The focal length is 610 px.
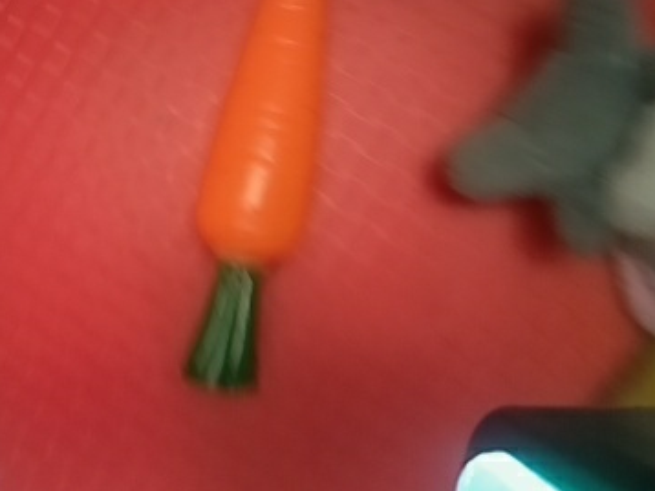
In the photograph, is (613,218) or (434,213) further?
(434,213)

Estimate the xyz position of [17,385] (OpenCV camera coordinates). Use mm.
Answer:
(-91, 42, 166)

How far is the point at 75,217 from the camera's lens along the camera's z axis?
0.165 meters

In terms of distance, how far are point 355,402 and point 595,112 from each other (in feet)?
0.317

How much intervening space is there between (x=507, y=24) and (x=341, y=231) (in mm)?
73

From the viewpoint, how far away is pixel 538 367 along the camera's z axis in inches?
7.25

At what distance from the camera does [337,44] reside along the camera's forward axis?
0.561 feet

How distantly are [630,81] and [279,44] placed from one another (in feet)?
0.269

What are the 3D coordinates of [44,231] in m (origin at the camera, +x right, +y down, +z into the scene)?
(-0.081, -0.004, 0.164)

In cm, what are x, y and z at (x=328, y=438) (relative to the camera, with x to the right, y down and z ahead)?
(0.1, 5.6, 17.8)

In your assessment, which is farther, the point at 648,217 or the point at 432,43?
the point at 432,43

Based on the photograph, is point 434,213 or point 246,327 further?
point 434,213

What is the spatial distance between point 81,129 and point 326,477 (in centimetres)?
12.4

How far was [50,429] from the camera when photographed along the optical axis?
0.551 ft

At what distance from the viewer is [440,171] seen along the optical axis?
0.177m

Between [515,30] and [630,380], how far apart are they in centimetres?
10.2

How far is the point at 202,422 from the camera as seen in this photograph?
174mm

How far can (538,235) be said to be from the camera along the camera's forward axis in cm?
18.1

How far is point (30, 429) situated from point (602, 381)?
16.8cm

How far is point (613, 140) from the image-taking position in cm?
15.2

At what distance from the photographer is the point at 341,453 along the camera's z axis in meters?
0.179
